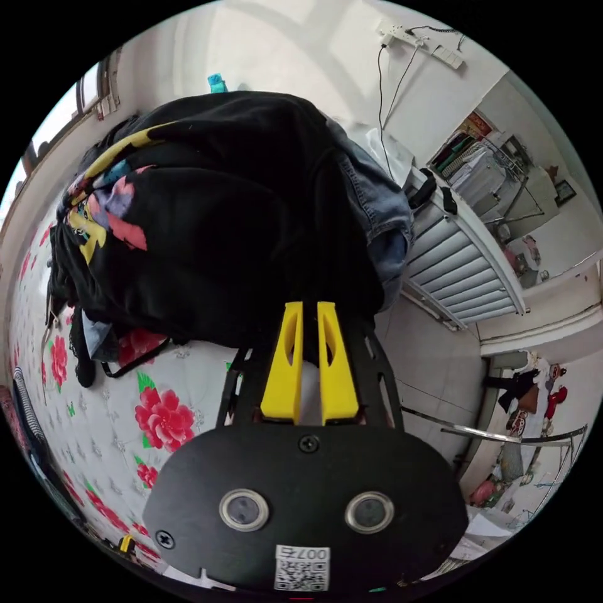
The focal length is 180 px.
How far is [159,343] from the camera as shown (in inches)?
11.62
